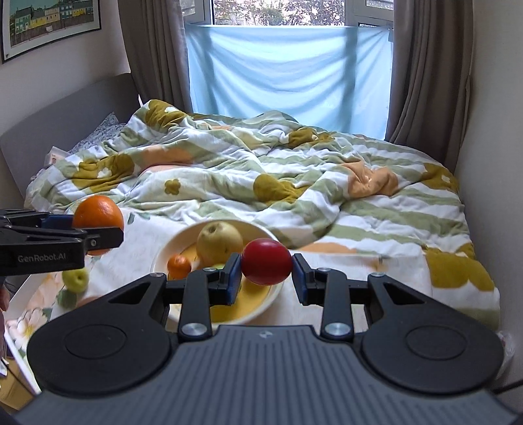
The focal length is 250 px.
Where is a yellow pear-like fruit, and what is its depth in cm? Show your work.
Location: (219, 242)
Edge pixels: (195, 248), (243, 239)
Span in the image = sqrt((243 - 195)^2 + (248 - 239)^2) = 49 px
Physical span: about 7.1 cm
Distance = focal length * physical span / span in the image = 250 * 7.1 / 49 = 36.2 cm
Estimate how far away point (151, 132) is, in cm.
108.7
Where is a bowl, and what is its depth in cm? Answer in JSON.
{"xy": [160, 258], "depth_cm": 34.5}
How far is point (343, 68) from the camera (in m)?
1.201
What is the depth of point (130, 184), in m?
0.925
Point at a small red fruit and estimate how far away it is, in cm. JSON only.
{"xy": [266, 262], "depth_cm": 13.1}
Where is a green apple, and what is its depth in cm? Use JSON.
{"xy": [76, 280], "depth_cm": 29.6}
